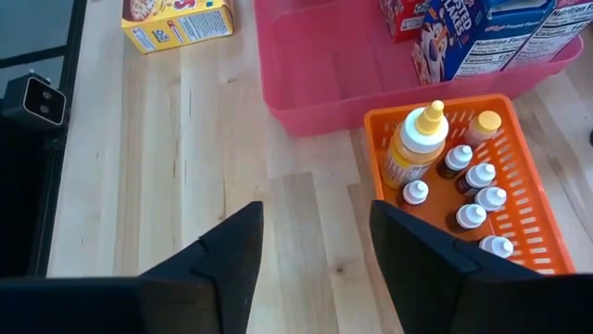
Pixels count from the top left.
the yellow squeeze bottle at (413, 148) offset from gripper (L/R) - right: 0.067 m
